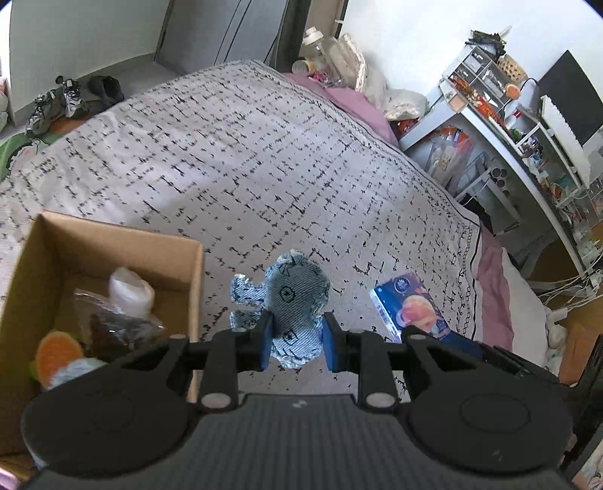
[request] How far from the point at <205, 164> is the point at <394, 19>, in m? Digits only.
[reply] 0.983
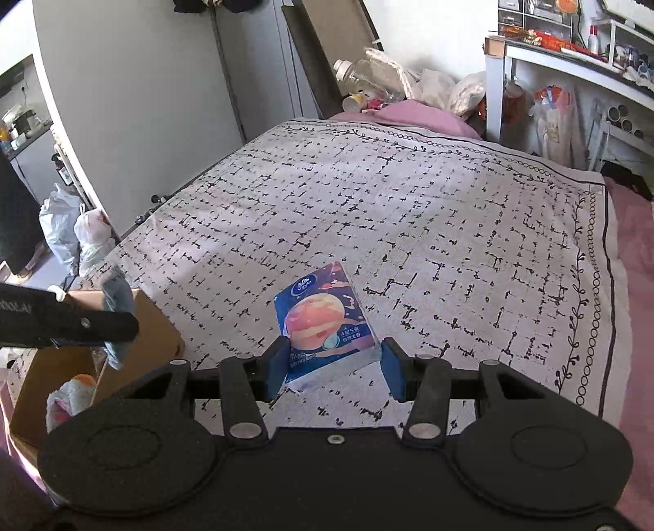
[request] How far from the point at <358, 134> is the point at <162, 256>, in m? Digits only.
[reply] 0.441
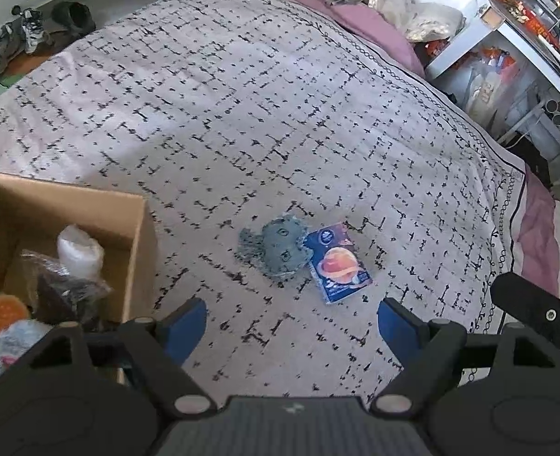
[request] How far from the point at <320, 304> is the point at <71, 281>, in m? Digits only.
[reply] 0.228
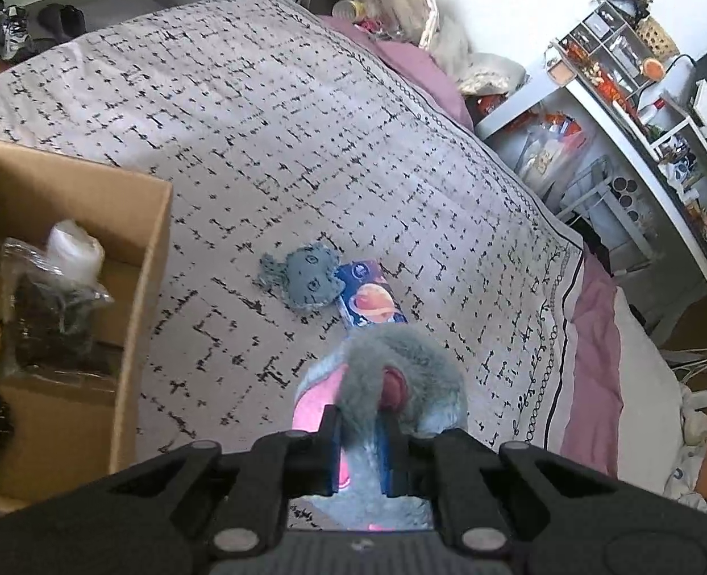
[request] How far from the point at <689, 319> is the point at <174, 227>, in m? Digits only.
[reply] 1.446
